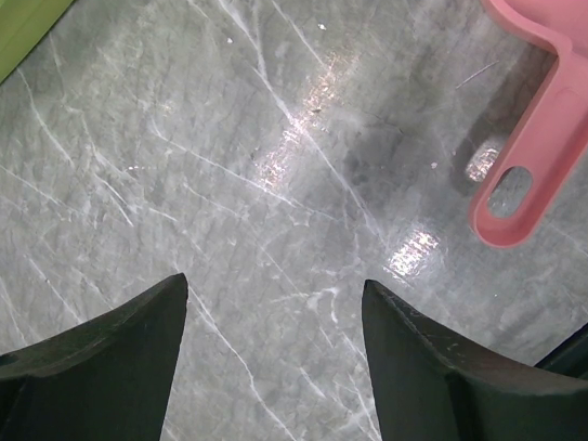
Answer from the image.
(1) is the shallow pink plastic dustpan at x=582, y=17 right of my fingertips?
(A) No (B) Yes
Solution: (B)
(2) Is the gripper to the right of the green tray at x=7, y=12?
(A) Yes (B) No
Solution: (A)
